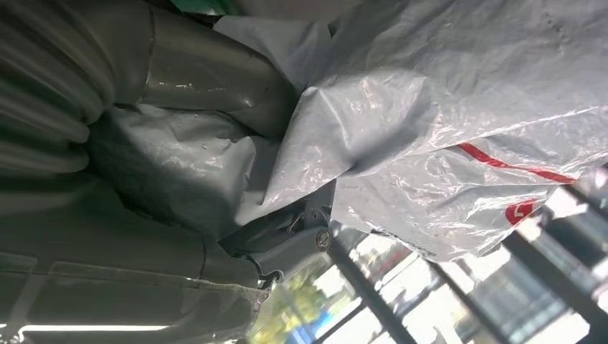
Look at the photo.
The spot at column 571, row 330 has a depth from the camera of 2015 millimetres.
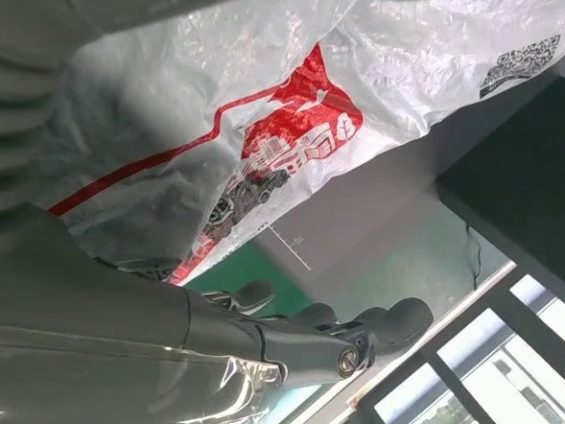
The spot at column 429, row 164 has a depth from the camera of 324 millimetres.
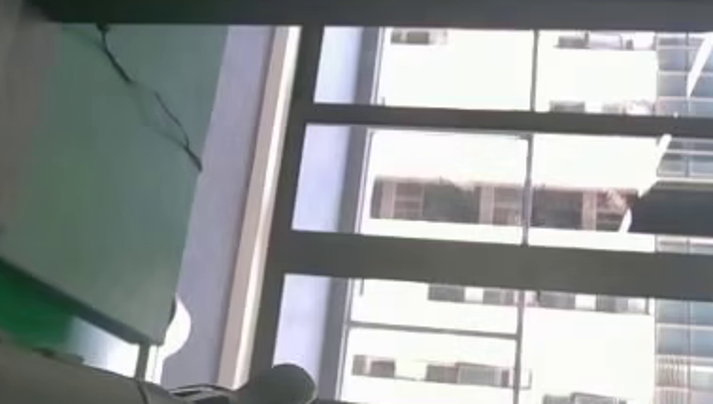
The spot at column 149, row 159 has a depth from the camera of 786 millimetres.
